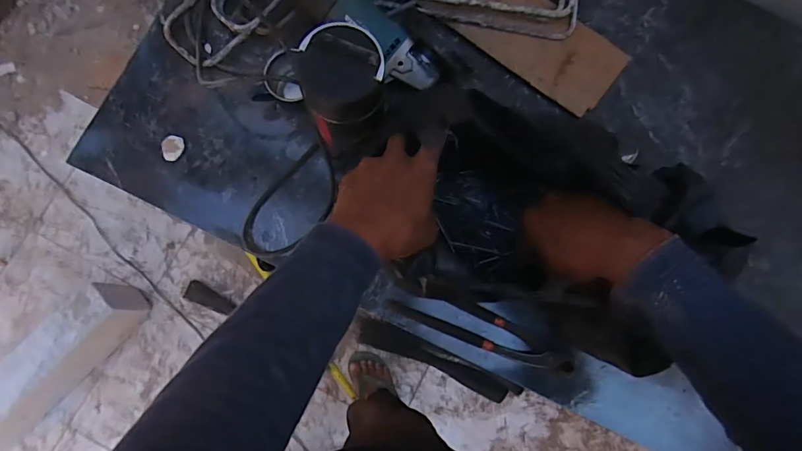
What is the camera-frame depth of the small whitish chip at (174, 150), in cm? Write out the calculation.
Edges: (172, 135), (172, 162)
True span across the view ≈ 3.4 cm
Span in the image = 162 - 135 = 27 px
Focal length ≈ 450 px
Depth = focal length · true span / span in the image = 450 · 3.4 / 27 = 56.7 cm
